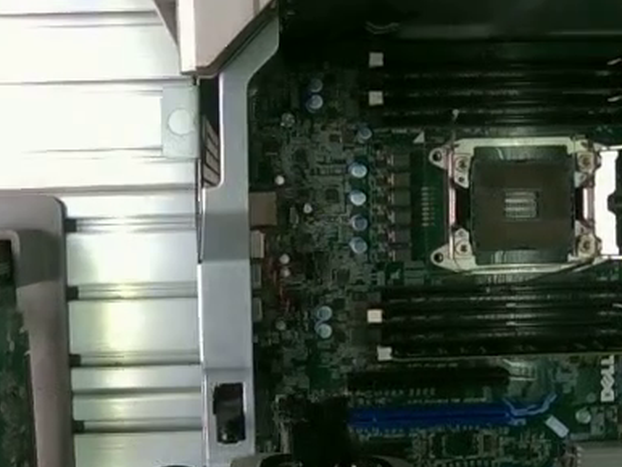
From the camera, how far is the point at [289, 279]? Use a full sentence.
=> Along the camera's viewing axis, the point at [289, 279] is 0.352 m out.
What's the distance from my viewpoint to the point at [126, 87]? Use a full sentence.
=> The image puts the point at [126, 87] at a depth of 0.361 m.
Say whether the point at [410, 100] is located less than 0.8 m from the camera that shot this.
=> yes
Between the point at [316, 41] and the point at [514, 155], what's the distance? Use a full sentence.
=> The point at [514, 155] lies at a distance from the point at [316, 41] of about 0.127 m.
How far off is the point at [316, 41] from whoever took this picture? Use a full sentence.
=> Relative to the camera, the point at [316, 41] sits at a depth of 0.342 m.
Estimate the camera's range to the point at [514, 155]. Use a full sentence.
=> Relative to the camera, the point at [514, 155] sits at a depth of 0.360 m.
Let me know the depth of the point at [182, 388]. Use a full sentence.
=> From where the picture was taken, the point at [182, 388] is about 0.368 m away.
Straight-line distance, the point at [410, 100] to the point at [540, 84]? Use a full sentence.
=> The actual distance between the point at [410, 100] and the point at [540, 84] is close to 0.074 m.
